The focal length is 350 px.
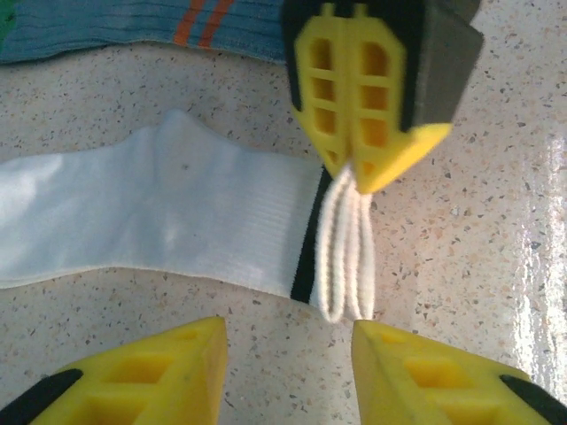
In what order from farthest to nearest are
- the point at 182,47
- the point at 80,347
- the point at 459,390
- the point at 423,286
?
1. the point at 182,47
2. the point at 80,347
3. the point at 423,286
4. the point at 459,390

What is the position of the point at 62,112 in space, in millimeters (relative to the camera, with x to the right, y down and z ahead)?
(-157, -70, 242)

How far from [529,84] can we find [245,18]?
0.549ft

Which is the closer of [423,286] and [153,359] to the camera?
[153,359]

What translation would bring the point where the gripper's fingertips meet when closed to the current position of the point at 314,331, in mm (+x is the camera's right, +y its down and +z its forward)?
(14, 23, 71)

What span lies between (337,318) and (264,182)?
3.46 inches

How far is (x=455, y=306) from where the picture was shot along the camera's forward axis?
6.07 inches

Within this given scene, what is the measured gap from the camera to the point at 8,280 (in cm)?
20.9

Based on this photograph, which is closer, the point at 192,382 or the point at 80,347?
the point at 192,382

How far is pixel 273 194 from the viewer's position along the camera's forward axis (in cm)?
18.9

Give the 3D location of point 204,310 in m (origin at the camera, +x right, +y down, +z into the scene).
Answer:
(-0.041, 0.051, 0.178)

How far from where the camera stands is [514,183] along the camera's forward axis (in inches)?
6.48

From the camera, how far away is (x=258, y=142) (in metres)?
0.201

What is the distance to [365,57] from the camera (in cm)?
10.6

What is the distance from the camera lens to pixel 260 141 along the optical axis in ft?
0.660

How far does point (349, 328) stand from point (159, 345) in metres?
0.108

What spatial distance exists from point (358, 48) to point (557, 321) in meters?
0.140

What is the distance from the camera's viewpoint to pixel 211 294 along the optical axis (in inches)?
7.08

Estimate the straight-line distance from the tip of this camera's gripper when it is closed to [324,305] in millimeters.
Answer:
41

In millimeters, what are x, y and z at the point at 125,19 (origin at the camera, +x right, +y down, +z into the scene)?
(-113, -138, 245)

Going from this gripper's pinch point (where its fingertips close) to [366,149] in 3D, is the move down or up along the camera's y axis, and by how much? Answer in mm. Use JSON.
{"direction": "up", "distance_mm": 56}

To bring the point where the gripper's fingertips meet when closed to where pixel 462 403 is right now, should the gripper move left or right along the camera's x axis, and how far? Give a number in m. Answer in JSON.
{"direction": "right", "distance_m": 0.029}

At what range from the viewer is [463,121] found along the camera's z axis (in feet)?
0.587

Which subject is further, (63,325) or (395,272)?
(63,325)

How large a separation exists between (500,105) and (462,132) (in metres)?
0.024

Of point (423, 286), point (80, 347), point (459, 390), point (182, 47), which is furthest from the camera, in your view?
point (182, 47)

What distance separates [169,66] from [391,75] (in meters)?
0.181
